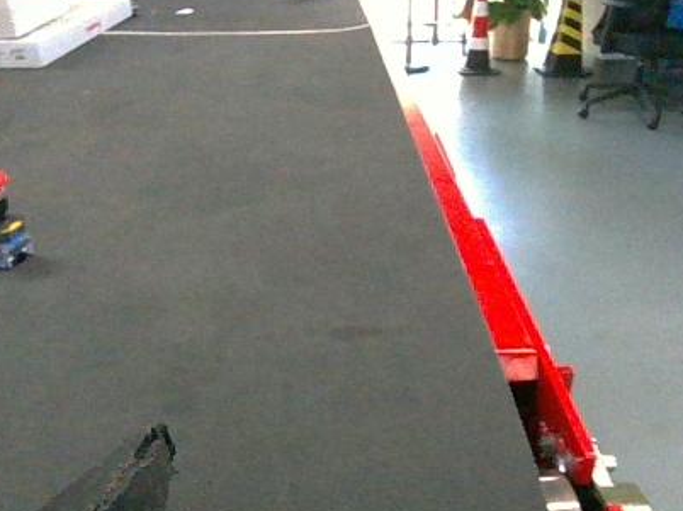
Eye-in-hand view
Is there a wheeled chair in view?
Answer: Yes, there is a wheeled chair at the upper right.
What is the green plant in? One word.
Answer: Pot
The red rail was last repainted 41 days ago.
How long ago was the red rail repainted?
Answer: 41 days ago
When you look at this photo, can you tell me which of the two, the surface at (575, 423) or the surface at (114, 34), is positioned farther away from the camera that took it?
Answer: the surface at (114, 34)
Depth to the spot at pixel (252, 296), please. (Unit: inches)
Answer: about 22.1 inches
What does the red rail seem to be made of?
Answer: Painted metal
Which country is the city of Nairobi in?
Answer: Nairobi is in Kenya.
